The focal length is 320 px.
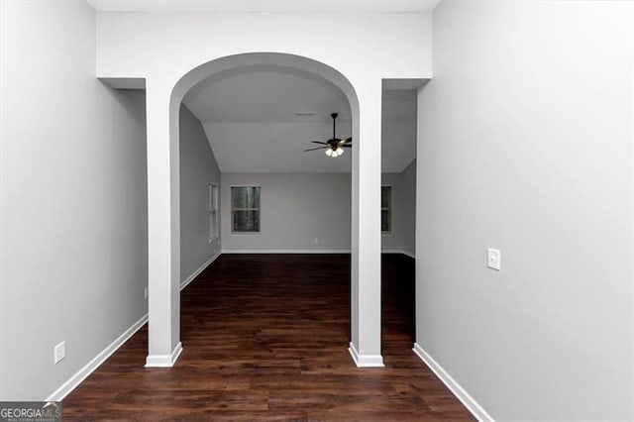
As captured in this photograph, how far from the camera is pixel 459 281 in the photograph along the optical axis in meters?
2.25

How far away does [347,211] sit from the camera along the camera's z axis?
861 cm

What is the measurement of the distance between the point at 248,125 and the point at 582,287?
6071 mm

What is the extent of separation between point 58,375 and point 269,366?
4.76 ft

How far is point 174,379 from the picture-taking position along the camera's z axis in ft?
7.92

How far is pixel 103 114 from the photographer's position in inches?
108

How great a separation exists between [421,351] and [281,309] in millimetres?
1886

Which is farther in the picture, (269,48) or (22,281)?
(269,48)

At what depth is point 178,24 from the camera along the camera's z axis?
8.64 feet

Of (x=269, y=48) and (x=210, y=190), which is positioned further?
(x=210, y=190)

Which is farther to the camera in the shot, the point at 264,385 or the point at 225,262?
the point at 225,262

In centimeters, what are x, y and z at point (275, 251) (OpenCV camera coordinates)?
(-111, 109, 861)

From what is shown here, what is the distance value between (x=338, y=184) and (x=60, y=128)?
22.4ft

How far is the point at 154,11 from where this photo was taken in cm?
261

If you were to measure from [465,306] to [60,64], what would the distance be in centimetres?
325

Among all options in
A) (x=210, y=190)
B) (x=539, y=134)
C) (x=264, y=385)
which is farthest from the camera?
(x=210, y=190)

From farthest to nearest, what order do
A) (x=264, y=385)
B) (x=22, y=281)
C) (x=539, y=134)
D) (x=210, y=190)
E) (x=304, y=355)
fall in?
(x=210, y=190) > (x=304, y=355) > (x=264, y=385) > (x=22, y=281) > (x=539, y=134)

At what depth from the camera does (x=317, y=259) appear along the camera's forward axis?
7855 millimetres

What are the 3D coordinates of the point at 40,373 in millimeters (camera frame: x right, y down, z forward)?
(-1744, 1027, 2004)

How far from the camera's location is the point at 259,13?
2633 mm

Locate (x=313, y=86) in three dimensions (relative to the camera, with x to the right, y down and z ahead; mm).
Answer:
(-51, -1817, 4648)

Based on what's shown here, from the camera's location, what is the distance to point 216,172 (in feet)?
25.7

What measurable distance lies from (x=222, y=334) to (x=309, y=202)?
560 centimetres
